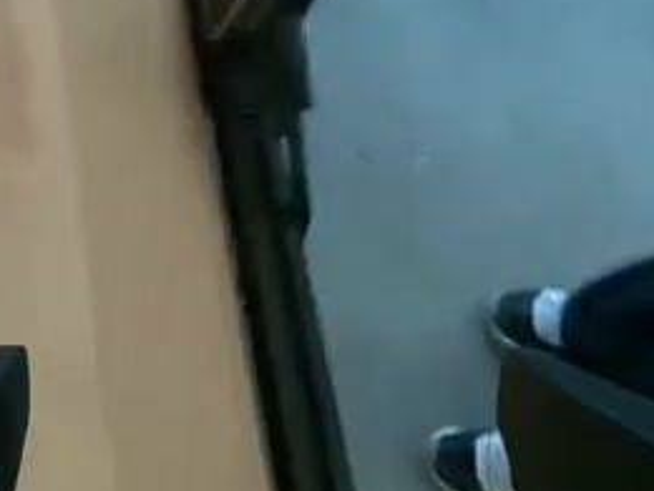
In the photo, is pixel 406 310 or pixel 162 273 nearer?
pixel 162 273

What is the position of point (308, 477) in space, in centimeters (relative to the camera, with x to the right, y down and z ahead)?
(-0.7, 7.5, 26.7)

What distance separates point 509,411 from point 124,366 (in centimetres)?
17.3

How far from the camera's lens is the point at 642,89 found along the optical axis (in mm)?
1670

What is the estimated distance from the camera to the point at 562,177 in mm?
1509

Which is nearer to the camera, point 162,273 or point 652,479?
point 652,479

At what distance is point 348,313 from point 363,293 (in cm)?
4.3

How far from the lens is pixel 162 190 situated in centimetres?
28.5

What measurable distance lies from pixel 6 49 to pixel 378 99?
45.93 inches

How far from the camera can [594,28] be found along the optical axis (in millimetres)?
1686

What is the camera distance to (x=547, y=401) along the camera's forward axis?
0.100m

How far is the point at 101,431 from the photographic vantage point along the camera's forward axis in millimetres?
247

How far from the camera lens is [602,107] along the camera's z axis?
1612mm

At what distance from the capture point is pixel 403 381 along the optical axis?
4.074 feet

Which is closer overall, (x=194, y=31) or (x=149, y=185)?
(x=149, y=185)

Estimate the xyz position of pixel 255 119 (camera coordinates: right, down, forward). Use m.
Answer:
(-0.027, -0.046, 0.297)

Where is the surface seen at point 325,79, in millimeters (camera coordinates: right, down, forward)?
(-8, -279, 1392)

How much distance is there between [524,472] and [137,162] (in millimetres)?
211

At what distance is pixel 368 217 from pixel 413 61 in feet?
1.086

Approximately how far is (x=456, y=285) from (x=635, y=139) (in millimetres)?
518

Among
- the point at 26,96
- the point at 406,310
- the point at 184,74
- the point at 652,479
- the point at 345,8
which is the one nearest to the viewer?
the point at 652,479

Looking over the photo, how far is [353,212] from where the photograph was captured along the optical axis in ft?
4.319

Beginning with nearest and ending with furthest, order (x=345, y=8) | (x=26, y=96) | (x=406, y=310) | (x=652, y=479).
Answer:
(x=652, y=479) < (x=26, y=96) < (x=406, y=310) < (x=345, y=8)
